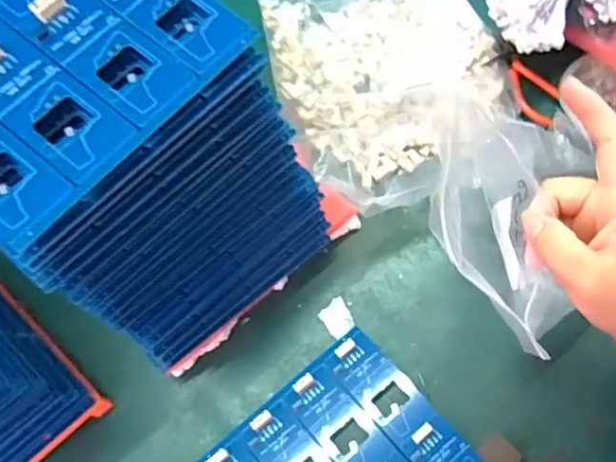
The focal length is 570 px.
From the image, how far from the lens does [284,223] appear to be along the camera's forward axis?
444 millimetres

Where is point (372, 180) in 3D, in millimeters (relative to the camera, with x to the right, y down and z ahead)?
(58, -42, 503)

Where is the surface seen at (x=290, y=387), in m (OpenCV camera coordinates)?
(-0.011, 0.122, 0.446)

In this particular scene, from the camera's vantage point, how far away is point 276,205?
0.428 meters

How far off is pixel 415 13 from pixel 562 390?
0.367m

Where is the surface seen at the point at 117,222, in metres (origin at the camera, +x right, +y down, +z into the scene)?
(-0.099, -0.001, 0.350)

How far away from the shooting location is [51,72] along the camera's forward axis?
13.54 inches

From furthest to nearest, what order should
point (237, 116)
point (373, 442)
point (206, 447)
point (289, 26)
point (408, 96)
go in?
point (289, 26), point (408, 96), point (206, 447), point (373, 442), point (237, 116)

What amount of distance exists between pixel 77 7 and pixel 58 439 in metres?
0.296

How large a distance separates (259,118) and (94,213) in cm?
10.6

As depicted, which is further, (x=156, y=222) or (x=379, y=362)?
(x=379, y=362)

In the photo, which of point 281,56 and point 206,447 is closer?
point 206,447

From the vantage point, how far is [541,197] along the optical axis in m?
0.318

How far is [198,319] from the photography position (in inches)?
17.56

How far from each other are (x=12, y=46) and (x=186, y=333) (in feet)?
0.663

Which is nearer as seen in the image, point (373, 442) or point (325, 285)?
point (373, 442)

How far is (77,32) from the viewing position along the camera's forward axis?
351mm

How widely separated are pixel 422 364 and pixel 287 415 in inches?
4.34

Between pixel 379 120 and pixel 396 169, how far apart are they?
46 millimetres

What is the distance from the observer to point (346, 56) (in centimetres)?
55.1

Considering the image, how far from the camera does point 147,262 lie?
1.257 ft

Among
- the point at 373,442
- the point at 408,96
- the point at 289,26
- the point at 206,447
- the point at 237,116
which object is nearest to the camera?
the point at 237,116

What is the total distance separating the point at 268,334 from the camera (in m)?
0.477
